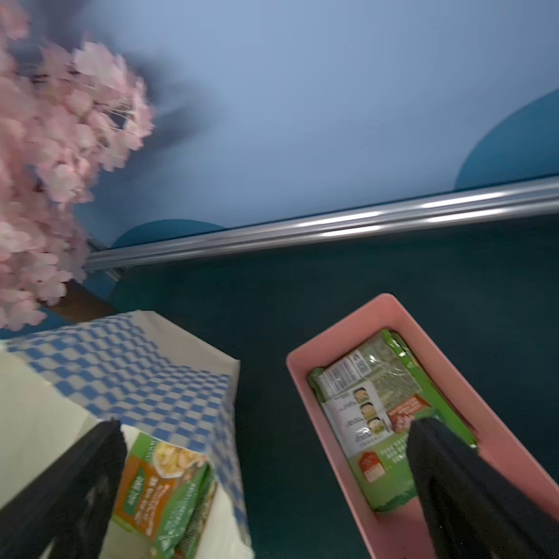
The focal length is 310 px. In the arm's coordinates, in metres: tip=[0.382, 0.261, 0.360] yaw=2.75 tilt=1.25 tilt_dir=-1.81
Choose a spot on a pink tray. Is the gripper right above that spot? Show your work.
Pink tray: at (394, 532)
Going straight down, the gripper lands at: (403, 547)
Offset right in the image ≈ -0.004 m
Offset up in the image ≈ 0.009 m
Image right, in the arm's axes = (cos(yaw), sin(yaw)) = (cos(2.75), sin(2.75)) = (-0.924, 0.382)
Image up, in the arm's axes = (-sin(yaw), cos(yaw)) = (-0.382, -0.924)
Move = offset right * image right + offset up * image up = -0.004 * (-0.924, 0.382) + 0.009 * (-0.382, -0.924) = (0.000, -0.010) m
New position = tip + move = (0.382, 0.261) + (0.000, -0.010) = (0.382, 0.251) m
Distance to move = sqrt(0.000^2 + (-0.010)^2) = 0.010 m
Lined up (within 0.02 m)? 0.010 < 0.02, so yes
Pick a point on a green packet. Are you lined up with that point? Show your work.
Green packet: at (376, 391)
Going straight down, the gripper lands at: (403, 547)
Offset right in the image ≈ 0.011 m (as if seen from straight overhead; perspective puts the point's pixel left of the landing spot)
Offset up in the image ≈ 0.144 m
Image right, in the arm's axes = (cos(yaw), sin(yaw)) = (cos(2.75), sin(2.75)) = (-0.924, 0.382)
Image up, in the arm's axes = (-sin(yaw), cos(yaw)) = (-0.382, -0.924)
Move = offset right * image right + offset up * image up = 0.011 * (-0.924, 0.382) + 0.144 * (-0.382, -0.924) = (-0.065, -0.129) m
New position = tip + move = (0.382, 0.261) + (-0.065, -0.129) = (0.317, 0.132) m
Distance to move = sqrt((-0.065)^2 + (-0.129)^2) = 0.144 m
Lined up (within 0.02 m)? 0.144 >= 0.02, so no
